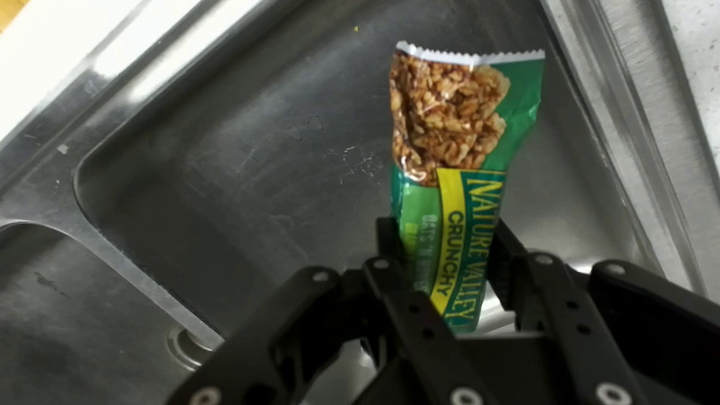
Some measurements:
sensor-to-point (75, 73) distance: 26 centimeters
point (487, 179) or point (642, 202) nearer camera: Point (487, 179)
distance from point (323, 197) to point (476, 360): 37 centimeters
point (323, 197) camera distance: 45 centimeters
farther from lens, point (476, 360) or point (73, 257): Point (73, 257)
